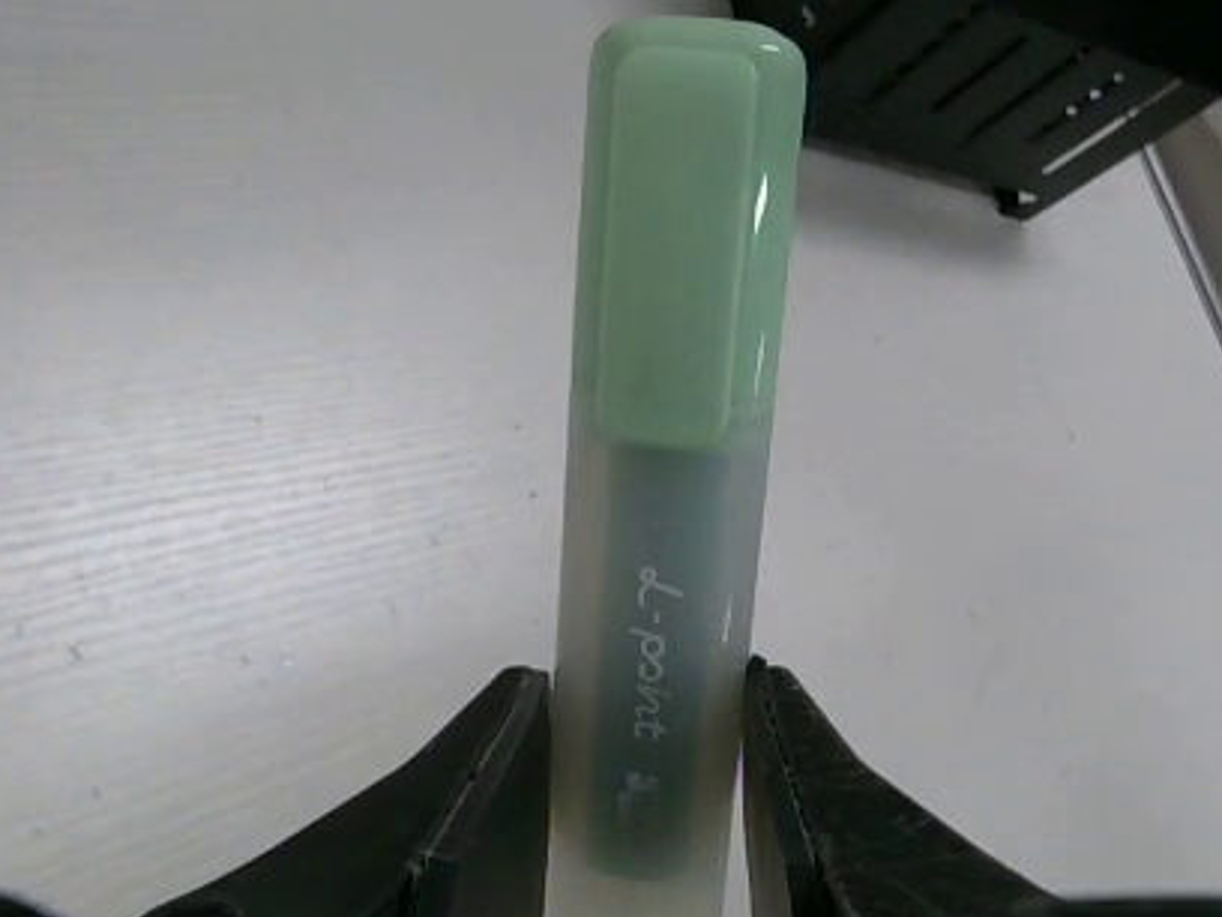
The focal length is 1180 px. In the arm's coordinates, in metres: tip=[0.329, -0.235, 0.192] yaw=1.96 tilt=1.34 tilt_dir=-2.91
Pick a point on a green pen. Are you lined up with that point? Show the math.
Green pen: pixel (693, 97)
Spot straight below the gripper: (645, 689)
Offset right in the picture ≈ -0.024 m, ignoring height (the point only appears right of the landing spot because of the viewpoint)
Offset up in the picture ≈ 0.047 m
Picture right, in the arm's axes = (cos(yaw), sin(yaw)) = (cos(1.96), sin(1.96)) = (-0.379, 0.925)
Picture up, in the arm's axes = (-sin(yaw), cos(yaw)) = (-0.925, -0.379)
Move = offset right × picture right + offset up × picture up = -0.024 × (-0.379, 0.925) + 0.047 × (-0.925, -0.379) = (-0.034, -0.040) m
Goal = tip + move = (0.329, -0.235) + (-0.034, -0.040) = (0.295, -0.275) m
Distance to move = √((-0.034)² + (-0.040)²) = 0.052 m
Lined up (within 0.02 m)? 0.052 ≥ 0.02, so no
